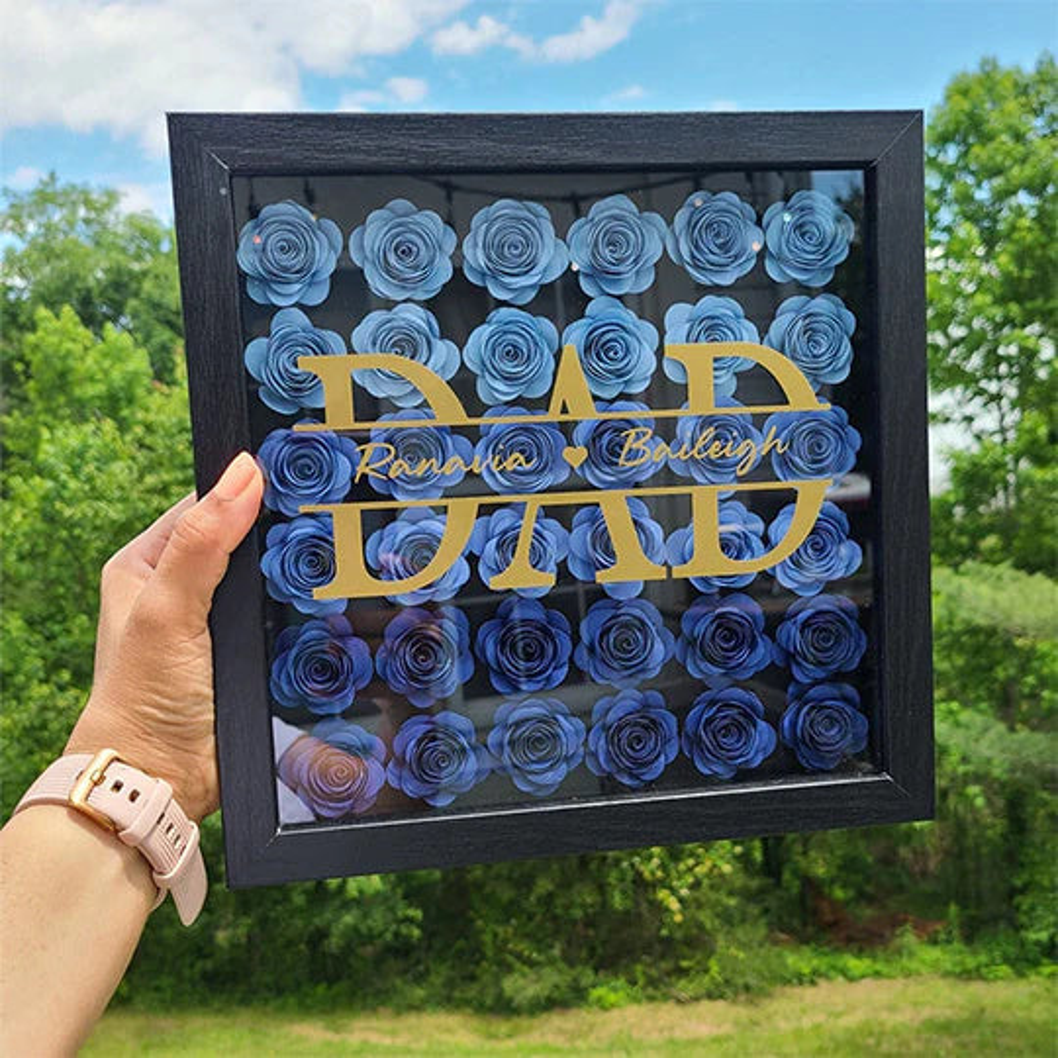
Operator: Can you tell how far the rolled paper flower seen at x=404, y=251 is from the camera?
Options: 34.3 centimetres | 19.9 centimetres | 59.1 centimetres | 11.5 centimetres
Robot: 59.1 centimetres
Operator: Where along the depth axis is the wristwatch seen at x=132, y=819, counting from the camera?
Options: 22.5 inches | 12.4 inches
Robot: 22.5 inches
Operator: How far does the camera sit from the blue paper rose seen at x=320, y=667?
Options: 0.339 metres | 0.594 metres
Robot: 0.594 metres
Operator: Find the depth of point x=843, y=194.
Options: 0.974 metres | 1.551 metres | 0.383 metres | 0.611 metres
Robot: 0.611 metres
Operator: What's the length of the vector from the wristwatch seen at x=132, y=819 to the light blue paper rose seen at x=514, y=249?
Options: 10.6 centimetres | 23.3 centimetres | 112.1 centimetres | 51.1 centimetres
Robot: 23.3 centimetres
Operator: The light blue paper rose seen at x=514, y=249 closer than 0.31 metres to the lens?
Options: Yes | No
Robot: No
